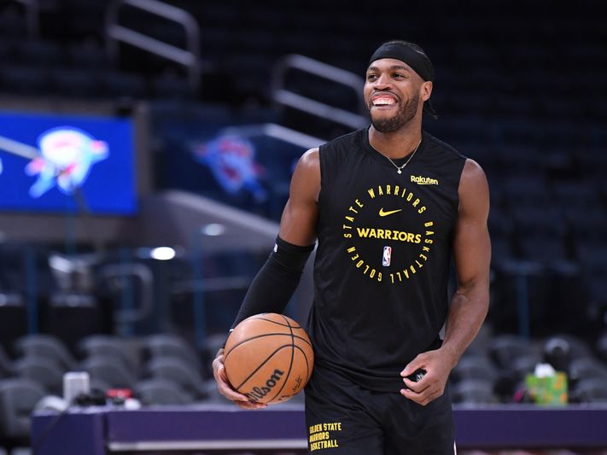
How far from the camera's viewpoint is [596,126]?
2847 centimetres

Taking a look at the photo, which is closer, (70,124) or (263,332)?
(263,332)

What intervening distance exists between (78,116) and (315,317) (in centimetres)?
1481

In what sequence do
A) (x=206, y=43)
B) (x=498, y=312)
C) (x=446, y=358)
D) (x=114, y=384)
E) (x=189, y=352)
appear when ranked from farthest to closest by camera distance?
1. (x=206, y=43)
2. (x=498, y=312)
3. (x=189, y=352)
4. (x=114, y=384)
5. (x=446, y=358)

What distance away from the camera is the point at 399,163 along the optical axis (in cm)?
642

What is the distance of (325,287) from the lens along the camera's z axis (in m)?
6.40

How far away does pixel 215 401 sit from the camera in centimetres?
1351

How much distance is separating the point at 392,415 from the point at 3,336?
10455 millimetres

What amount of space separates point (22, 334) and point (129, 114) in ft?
18.0

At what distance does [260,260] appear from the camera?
55.3 ft

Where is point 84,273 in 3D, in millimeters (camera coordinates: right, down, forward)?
(-1783, 376, 17950)

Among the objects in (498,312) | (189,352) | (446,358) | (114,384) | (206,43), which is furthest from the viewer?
(206,43)

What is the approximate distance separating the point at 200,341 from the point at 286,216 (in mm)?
10768

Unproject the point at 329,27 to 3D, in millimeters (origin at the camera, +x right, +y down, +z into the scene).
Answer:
(363, -2742, 30193)

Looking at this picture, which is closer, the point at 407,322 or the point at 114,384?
the point at 407,322

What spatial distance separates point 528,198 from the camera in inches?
915

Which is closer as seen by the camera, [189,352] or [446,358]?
[446,358]

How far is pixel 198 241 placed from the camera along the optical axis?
58.5ft

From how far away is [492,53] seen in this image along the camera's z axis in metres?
30.7

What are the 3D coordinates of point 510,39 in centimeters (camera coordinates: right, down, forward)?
(302, -274, 3204)

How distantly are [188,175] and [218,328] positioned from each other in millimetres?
4493

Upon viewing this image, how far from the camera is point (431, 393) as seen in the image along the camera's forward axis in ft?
19.9

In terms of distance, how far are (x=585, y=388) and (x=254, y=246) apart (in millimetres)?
5213
